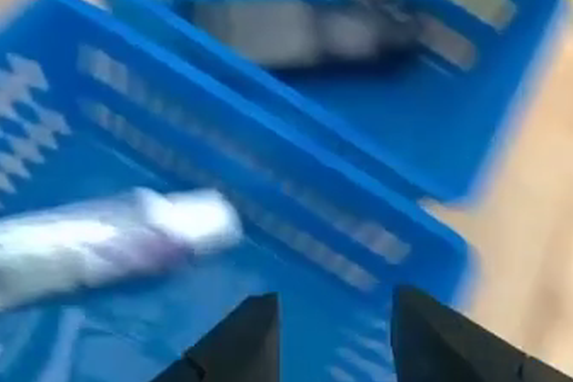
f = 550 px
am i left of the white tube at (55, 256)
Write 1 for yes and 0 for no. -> 0
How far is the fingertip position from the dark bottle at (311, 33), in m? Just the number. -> 0.146
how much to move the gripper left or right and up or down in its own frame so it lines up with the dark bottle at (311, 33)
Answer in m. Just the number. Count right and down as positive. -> [0.002, -0.046]
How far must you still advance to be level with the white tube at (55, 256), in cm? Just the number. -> 5.5
